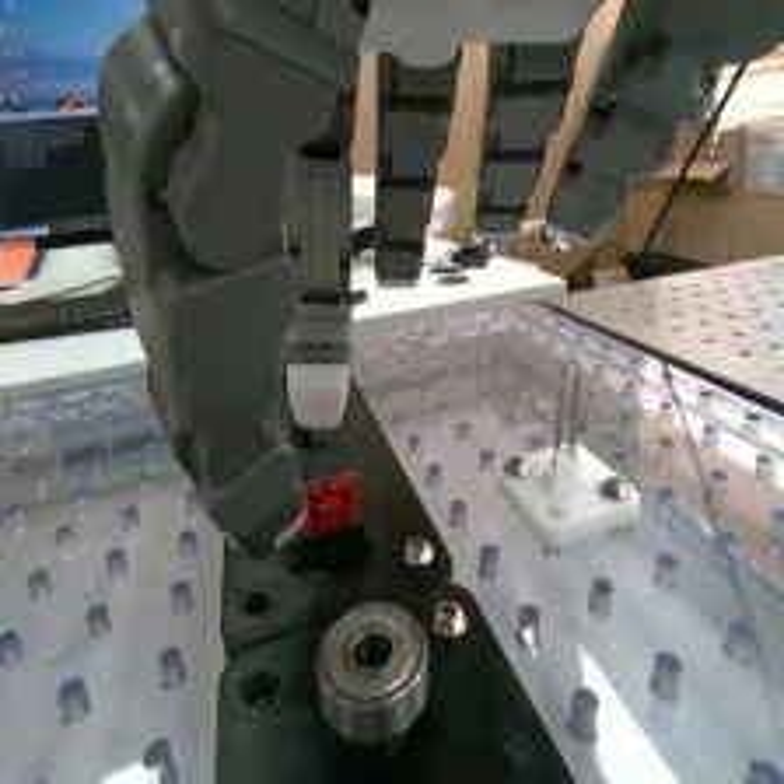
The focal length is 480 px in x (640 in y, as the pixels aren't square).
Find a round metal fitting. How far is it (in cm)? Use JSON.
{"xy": [372, 663], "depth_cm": 10.6}
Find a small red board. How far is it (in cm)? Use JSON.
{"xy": [337, 502], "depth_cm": 14.5}
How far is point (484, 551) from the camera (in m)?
0.159
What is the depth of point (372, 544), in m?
0.153
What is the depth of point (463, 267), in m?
0.874
